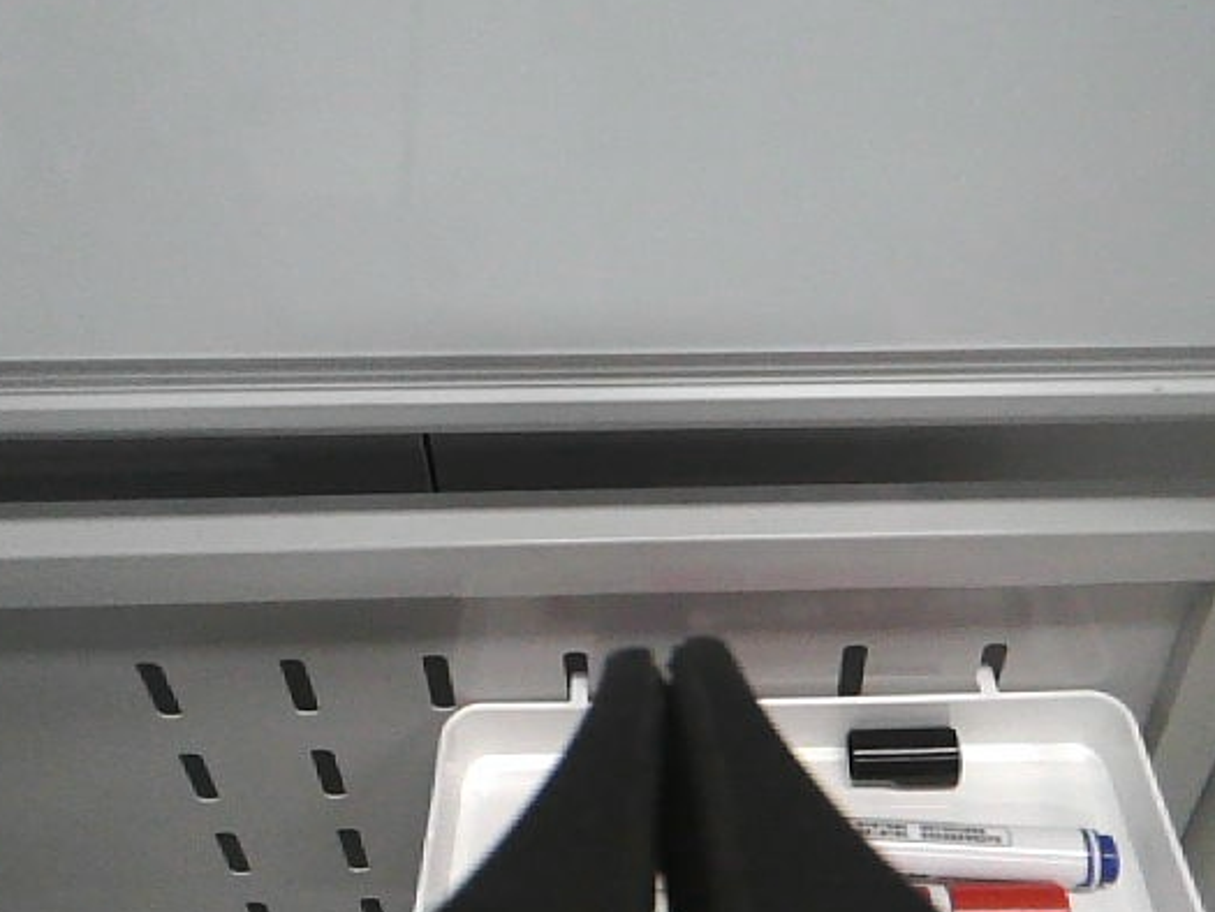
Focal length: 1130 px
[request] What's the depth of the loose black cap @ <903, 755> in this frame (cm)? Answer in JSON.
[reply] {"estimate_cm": 32.5}
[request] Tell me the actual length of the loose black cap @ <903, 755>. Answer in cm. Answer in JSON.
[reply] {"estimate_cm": 3.1}
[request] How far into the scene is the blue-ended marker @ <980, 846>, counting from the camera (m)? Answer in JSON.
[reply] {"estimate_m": 0.303}
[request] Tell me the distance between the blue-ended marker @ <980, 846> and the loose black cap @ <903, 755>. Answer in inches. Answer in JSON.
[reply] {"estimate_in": 1.2}
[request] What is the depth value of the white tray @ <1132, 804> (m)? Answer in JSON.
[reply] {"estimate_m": 0.309}
